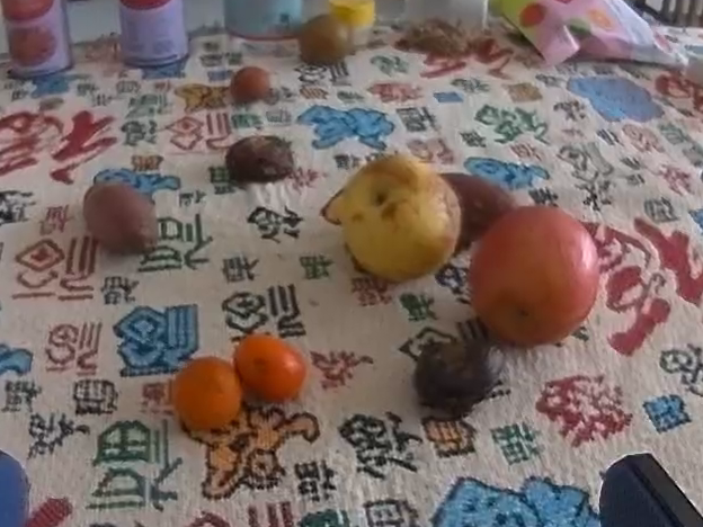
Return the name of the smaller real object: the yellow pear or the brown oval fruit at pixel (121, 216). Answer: The brown oval fruit
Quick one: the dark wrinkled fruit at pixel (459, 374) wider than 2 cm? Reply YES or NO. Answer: YES
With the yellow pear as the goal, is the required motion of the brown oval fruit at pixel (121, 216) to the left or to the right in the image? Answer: Right
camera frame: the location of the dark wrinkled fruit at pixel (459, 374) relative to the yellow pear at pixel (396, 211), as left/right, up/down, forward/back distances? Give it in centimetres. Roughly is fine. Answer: Right: 2 cm, down: 7 cm, back: 6 cm
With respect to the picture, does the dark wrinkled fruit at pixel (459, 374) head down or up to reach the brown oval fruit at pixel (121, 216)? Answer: Up
